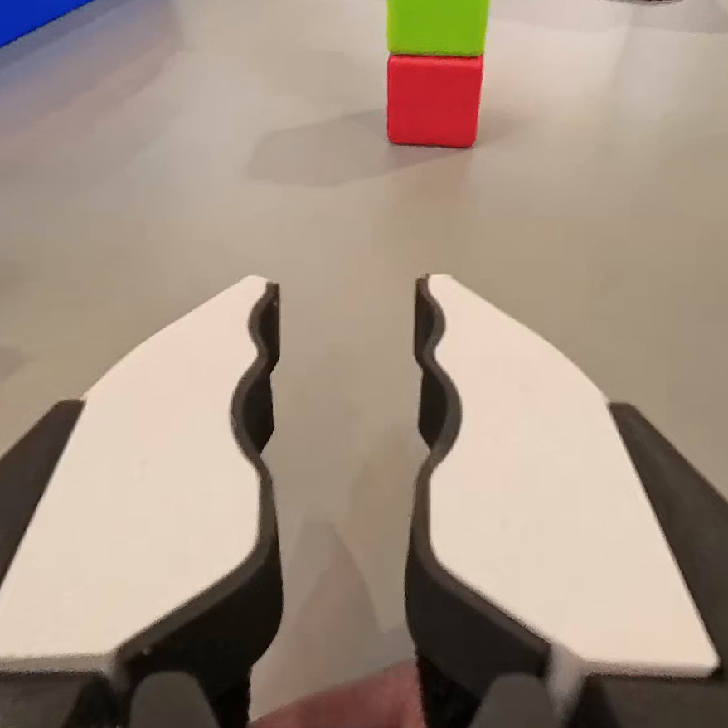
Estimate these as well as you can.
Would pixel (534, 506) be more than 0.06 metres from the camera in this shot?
yes

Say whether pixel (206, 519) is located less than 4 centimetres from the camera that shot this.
no

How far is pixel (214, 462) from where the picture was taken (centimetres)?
8.3 centimetres

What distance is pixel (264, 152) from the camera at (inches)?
12.3 inches

